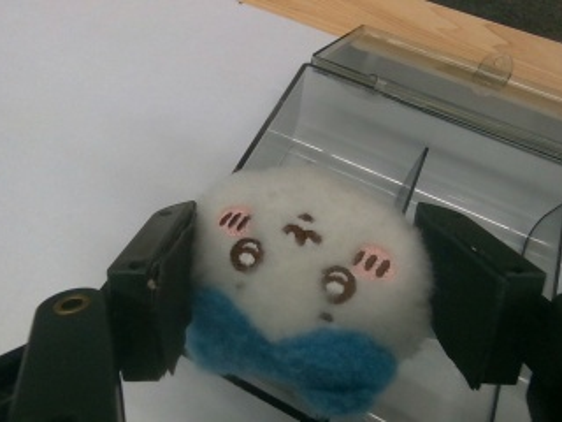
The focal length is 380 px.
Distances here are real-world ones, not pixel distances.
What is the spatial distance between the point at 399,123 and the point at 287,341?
4.97 inches

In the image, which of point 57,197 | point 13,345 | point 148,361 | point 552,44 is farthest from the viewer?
point 552,44

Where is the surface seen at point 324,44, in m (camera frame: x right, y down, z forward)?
(0.026, -0.102, 0.235)

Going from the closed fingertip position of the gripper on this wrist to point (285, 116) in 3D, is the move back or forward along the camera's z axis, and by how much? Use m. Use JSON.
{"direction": "forward", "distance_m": 0.050}

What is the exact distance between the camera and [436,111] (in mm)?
158

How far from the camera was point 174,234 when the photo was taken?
0.251 feet

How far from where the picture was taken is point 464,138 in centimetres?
16.1

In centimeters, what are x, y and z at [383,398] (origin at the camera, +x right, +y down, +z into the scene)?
(3.8, 7.0, 14.4)

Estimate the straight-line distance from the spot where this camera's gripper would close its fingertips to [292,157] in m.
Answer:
0.084

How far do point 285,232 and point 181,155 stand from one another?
13.1cm

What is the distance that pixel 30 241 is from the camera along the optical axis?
0.163m

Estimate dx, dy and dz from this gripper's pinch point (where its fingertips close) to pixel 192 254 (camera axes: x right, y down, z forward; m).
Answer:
(-0.023, 0.003, -0.032)

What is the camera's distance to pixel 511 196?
6.72 inches

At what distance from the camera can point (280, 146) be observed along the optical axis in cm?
17.4

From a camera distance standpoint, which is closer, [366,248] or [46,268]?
[366,248]

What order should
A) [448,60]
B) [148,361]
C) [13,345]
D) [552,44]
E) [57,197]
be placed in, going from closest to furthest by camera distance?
[148,361], [13,345], [57,197], [448,60], [552,44]

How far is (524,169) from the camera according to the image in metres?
0.161

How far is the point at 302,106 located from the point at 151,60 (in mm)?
102

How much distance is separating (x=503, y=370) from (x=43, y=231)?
176 mm

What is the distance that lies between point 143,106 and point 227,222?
15.2 centimetres

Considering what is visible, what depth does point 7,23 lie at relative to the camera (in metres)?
0.227

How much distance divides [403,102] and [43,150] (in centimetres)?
17.2

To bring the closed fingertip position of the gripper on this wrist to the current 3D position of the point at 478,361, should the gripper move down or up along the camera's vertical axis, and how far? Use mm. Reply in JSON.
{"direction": "down", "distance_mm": 21}

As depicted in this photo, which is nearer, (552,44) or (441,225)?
(441,225)

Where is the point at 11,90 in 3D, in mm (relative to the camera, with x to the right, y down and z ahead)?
(-148, -66, 202)

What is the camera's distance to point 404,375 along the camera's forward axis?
0.149 meters

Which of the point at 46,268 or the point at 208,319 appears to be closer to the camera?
the point at 208,319
